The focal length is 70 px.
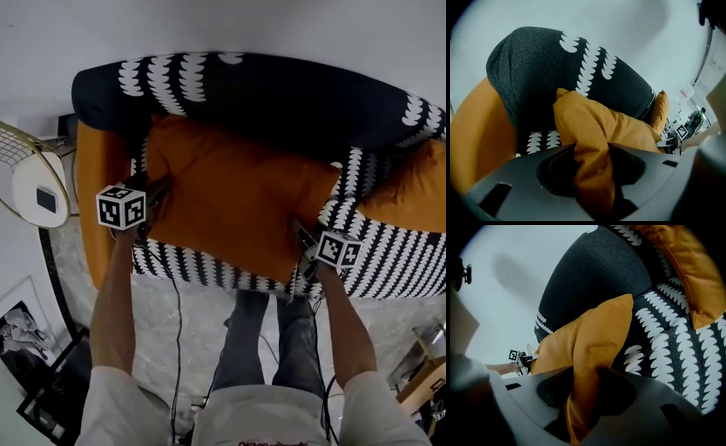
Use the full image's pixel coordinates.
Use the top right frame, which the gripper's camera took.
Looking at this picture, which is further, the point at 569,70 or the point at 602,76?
the point at 602,76

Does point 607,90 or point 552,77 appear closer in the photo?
point 552,77

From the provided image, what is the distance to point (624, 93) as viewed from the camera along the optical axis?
257 millimetres

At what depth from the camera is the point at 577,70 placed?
16.4cm

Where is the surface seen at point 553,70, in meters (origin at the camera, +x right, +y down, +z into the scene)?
(-0.082, -0.094, 0.144)

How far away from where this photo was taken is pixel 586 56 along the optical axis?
0.502 ft

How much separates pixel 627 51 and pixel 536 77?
30.9 centimetres

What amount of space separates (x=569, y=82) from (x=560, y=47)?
0.089 m

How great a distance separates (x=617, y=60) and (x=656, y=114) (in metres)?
0.541

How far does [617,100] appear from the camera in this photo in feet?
0.869

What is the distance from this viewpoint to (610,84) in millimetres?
218

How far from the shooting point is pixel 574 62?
151 mm

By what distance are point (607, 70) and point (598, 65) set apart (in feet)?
0.109

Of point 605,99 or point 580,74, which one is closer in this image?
point 580,74

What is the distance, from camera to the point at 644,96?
33.1 centimetres

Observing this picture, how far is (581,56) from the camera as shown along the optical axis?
149mm

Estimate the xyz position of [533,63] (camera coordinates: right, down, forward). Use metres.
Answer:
(-0.122, -0.104, 0.117)

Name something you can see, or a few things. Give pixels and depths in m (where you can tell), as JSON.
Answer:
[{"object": "dark backrest", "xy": [535, 60], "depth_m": 0.116}, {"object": "orange fabric", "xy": [593, 176]}]
